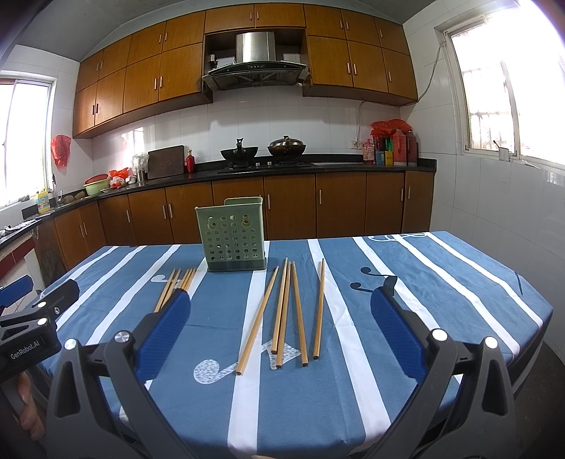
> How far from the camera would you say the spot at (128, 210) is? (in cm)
147 centimetres
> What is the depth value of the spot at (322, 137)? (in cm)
197 centimetres
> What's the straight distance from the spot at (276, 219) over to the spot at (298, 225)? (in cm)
17 centimetres
